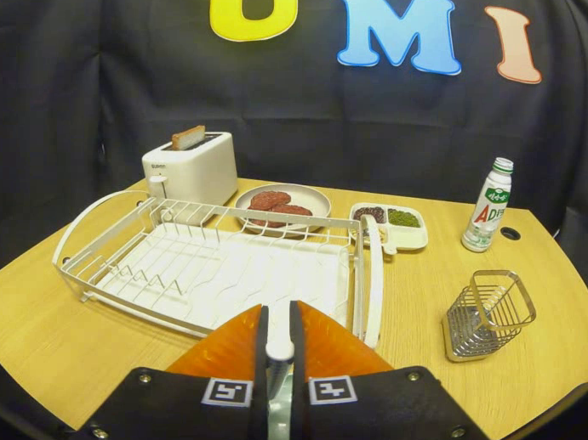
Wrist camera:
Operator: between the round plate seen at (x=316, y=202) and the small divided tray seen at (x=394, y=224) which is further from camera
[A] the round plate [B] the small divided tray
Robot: [A] the round plate
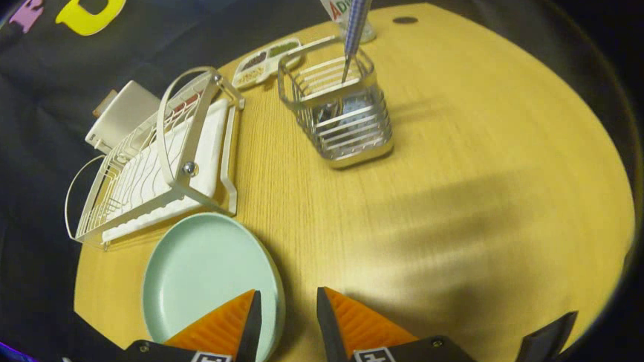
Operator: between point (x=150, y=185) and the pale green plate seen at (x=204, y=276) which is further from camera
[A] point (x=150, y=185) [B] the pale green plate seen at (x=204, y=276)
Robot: [A] point (x=150, y=185)
